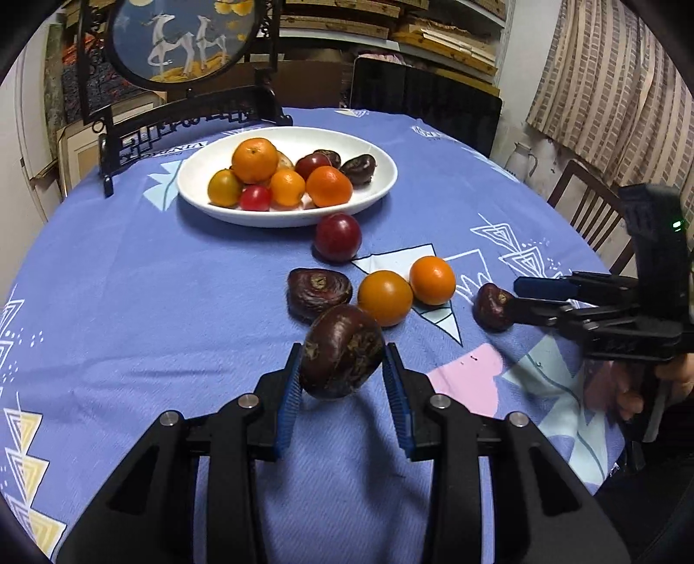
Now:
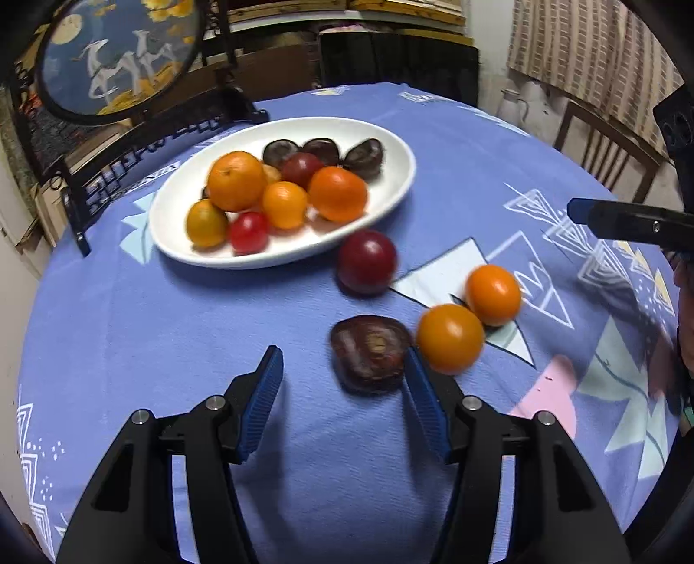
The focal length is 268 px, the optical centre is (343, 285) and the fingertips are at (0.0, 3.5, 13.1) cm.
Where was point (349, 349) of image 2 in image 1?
[299, 281]
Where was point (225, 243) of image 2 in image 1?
[236, 205]
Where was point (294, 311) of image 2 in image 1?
[274, 262]
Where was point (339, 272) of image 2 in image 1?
[315, 241]
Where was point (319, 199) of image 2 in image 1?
[312, 188]
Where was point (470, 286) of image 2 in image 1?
[414, 268]
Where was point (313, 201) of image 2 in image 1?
[308, 189]
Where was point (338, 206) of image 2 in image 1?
[325, 195]
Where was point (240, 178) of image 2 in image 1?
[261, 158]
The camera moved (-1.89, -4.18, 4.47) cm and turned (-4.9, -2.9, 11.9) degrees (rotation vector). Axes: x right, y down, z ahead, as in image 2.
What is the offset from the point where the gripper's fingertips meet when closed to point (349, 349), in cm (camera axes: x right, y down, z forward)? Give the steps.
In image 1: (299, 281)
Lens distortion: small
Corrected for the turn = (299, 281) rotated by (4.9, 2.9, -11.9) degrees = (310, 266)
Disparity in y = 266 − 349 = -83 px
Pixels from centre = 266 − 285 = -19 px
Depth = (focal length × move down − pixels from centre × move ahead) / disparity = (268 × (-4.18) − (-19) × 4.47) / (-83) = (-1120.24 − (-84.93)) / (-83) = -1035.31 / (-83) = 12.5 cm
Right of the camera = (x − centre x) × depth / focal length = (349 − 343) × 12.5 / 268 = 0.3 cm
Down from the camera = (y − centre y) × depth / focal length = (349 − 285) × 12.5 / 268 = 3.0 cm
From the fingertips = (right, down, depth) − fingertips = (0.3, 3.0, 12.5) − (0.0, 3.5, 13.1) = (0.3, -0.5, -0.6) cm
Between the fingers? yes
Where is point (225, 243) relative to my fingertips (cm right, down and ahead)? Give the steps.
In image 1: (236, 205)
Lens distortion: too large to triangulate
Estimated depth ≈ 19.4 cm
Right of the camera ≈ -9.3 cm
Down from the camera ≈ -3.3 cm
From the fingertips = (right, down, depth) − fingertips = (-9.3, -3.3, 19.4) − (0.0, 3.5, 13.1) = (-9.3, -6.8, 6.3) cm
Between the fingers? no
